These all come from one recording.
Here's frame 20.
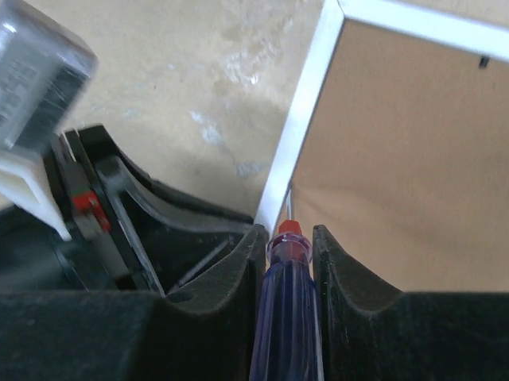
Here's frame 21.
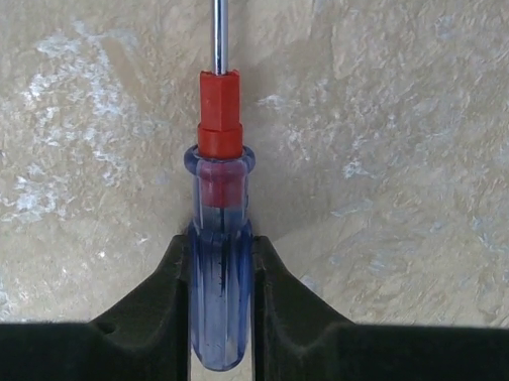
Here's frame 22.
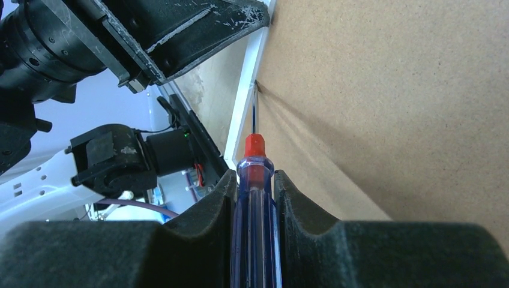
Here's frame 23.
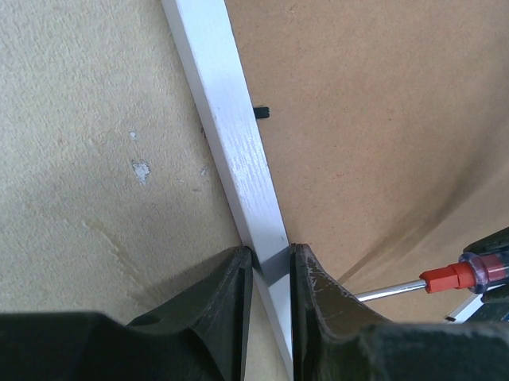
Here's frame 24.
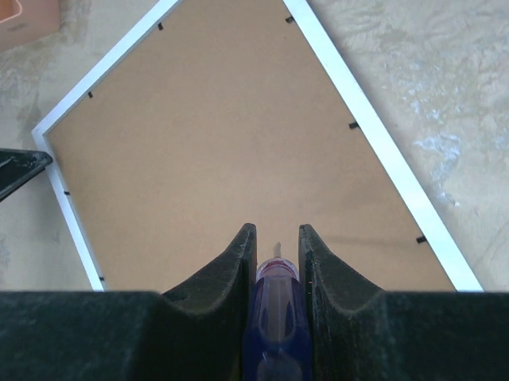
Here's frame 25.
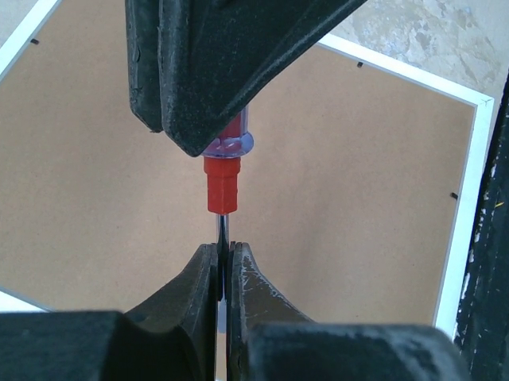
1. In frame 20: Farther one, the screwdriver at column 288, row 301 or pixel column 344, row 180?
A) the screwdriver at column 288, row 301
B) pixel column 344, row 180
B)
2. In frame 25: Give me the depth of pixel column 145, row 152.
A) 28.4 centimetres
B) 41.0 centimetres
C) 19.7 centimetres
A)
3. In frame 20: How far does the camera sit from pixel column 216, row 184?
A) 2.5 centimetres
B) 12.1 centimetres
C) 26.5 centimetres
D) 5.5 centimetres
C)
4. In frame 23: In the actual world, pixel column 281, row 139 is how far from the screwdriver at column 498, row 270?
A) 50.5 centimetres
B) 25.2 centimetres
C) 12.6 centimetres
C)
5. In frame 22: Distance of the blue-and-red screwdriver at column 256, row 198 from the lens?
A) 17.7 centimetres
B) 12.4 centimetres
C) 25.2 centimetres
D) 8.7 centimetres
B)
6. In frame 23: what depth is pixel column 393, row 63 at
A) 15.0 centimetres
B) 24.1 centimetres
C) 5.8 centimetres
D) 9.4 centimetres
A)
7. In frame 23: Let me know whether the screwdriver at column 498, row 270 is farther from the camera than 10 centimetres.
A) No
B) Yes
B)
